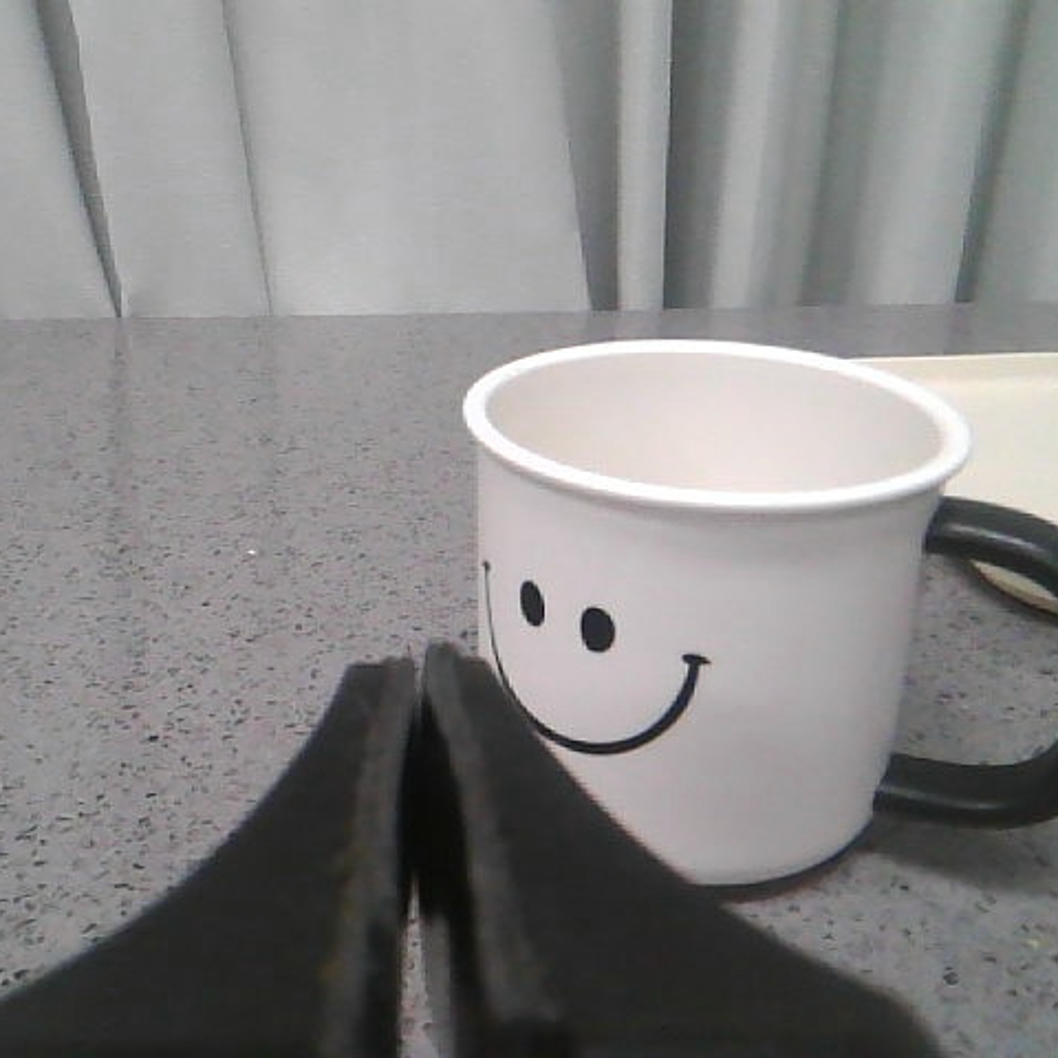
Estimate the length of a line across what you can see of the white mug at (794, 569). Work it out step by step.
Real size ≈ 10.9 cm
Endpoints: (780, 351), (814, 864)
Size in pixels = √((814 − 780)² + (864 − 351)²) = 514 px
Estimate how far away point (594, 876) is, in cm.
7.4
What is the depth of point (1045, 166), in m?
0.636
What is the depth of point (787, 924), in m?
0.202
